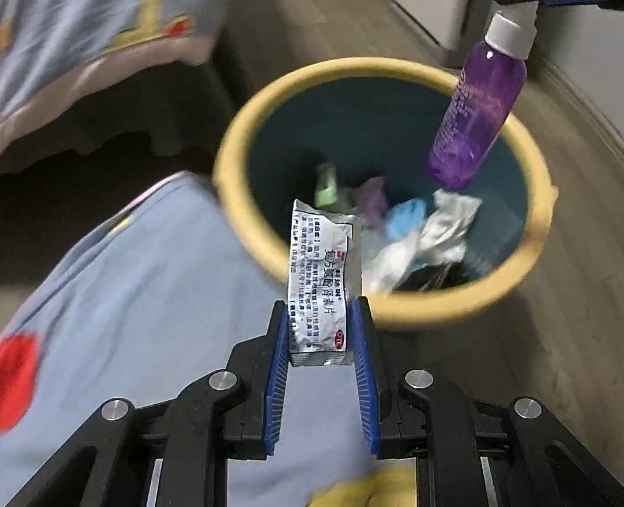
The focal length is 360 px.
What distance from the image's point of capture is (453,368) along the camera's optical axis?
43.4 centimetres

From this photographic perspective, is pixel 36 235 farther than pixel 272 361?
Yes

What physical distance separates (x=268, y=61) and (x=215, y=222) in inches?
26.43

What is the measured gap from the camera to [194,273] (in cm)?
23.9

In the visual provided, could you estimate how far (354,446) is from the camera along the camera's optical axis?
0.187 meters

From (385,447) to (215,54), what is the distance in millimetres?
458

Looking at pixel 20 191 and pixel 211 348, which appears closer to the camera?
pixel 211 348

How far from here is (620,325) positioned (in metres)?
0.438

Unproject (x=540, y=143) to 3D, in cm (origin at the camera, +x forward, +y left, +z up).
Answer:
(63.3, -49.0, 22.6)

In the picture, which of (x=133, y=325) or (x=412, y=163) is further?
(x=412, y=163)

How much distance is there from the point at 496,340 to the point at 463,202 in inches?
8.89

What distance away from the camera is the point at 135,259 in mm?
244

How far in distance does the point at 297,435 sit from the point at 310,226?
13.3 centimetres

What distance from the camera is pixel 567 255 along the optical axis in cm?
50.6

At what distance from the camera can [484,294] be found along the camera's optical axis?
199 mm

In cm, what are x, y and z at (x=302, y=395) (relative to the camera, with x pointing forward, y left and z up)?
(20.4, 0.6, -8.5)

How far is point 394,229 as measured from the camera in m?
0.425
